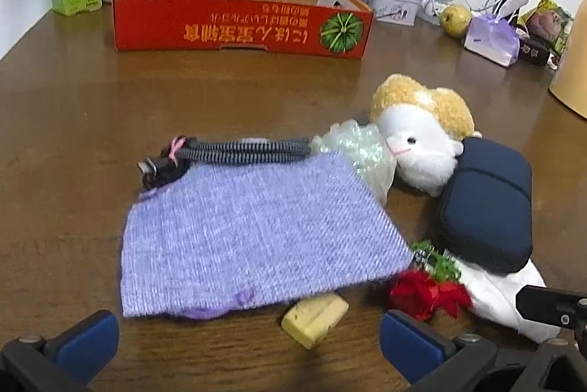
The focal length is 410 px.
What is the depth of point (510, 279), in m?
0.230
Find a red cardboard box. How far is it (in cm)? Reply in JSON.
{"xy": [241, 26], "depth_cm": 46.7}
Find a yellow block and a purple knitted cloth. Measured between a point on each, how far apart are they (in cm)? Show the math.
Yellow block: at (313, 317), depth: about 20.5 cm
Purple knitted cloth: at (252, 242), depth: about 20.1 cm
Gap across the image: about 5.0 cm
Depth gap = 20.5 - 20.1 = 0.4 cm
Straight-line distance = sqrt(gap across the image^2 + depth gap^2) = sqrt(5.0^2 + 0.4^2) = 5.0 cm
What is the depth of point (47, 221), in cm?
25.3
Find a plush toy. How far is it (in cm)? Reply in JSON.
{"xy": [416, 143], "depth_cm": 28.5}
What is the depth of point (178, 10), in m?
0.443
